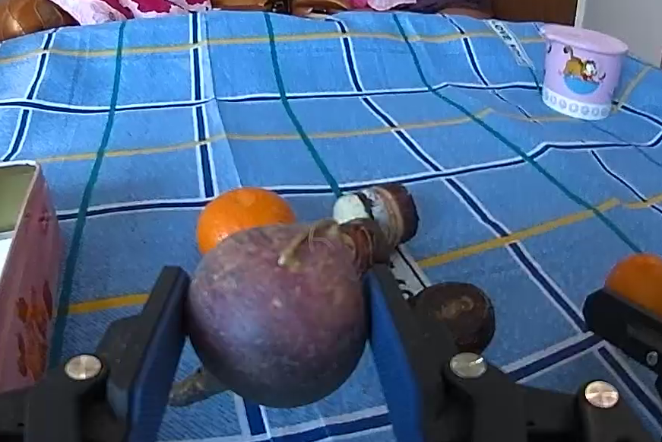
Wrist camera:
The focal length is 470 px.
Query: Edge to edge, how wide is the purple fruit near <278, 324>? I need it in cm.
Result: About 4.1cm
